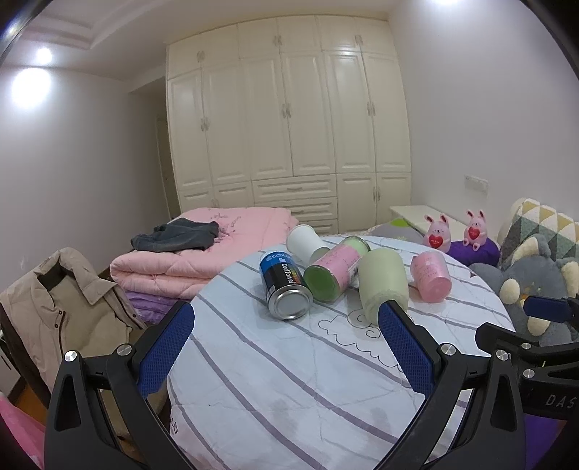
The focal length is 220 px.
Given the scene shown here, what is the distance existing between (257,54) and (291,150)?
1052 mm

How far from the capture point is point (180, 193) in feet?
6.918

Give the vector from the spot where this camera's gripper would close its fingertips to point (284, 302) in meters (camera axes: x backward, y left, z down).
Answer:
(-0.164, -0.001, 0.053)

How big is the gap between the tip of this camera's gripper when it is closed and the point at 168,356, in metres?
0.075

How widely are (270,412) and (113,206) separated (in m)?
3.113

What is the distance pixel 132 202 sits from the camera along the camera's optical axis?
263.1 cm

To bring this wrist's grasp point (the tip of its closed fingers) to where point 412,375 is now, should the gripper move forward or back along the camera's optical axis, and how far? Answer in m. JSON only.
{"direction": "back", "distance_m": 0.065}

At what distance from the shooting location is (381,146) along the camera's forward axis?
1.846 meters

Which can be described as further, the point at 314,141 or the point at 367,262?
the point at 314,141

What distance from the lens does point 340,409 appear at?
16.5 cm

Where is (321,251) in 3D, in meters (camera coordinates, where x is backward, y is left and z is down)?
(-0.417, -0.070, 0.025)

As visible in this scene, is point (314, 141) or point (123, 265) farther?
point (314, 141)

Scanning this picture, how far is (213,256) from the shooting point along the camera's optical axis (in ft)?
3.072

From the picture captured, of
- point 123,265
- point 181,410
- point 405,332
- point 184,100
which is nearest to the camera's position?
point 405,332

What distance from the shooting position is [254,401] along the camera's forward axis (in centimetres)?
18.3

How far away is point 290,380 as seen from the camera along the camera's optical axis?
20.6cm

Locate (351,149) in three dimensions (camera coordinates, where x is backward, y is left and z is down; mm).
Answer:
(-1883, -621, -814)

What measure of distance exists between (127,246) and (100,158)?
1.270m

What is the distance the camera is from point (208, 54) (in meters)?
1.559

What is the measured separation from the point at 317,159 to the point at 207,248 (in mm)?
1379

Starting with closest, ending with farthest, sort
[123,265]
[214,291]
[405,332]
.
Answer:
1. [405,332]
2. [214,291]
3. [123,265]

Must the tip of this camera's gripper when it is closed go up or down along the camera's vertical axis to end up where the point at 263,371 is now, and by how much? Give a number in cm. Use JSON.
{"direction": "down", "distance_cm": 11.8}

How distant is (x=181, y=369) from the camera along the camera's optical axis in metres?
0.222

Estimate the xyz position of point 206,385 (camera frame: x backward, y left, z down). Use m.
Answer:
(-0.201, 0.088, 0.167)

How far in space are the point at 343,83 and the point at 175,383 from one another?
2262mm

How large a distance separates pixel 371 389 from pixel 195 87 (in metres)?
2.433

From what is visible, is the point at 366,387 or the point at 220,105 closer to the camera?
the point at 366,387
